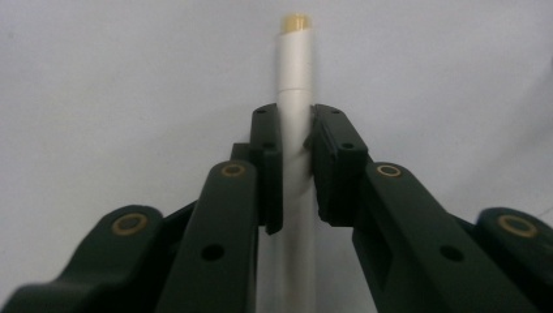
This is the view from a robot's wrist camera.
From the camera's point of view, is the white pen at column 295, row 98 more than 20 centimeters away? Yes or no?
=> No.
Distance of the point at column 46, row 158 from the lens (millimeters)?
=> Approx. 104 millimeters.
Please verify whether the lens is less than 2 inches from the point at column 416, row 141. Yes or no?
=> No.
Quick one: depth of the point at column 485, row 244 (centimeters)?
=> Approx. 6.4 centimeters.
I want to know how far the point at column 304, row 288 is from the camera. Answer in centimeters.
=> Approx. 9.4 centimeters.
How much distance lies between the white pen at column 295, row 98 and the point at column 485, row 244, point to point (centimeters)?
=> Approx. 6.5 centimeters.
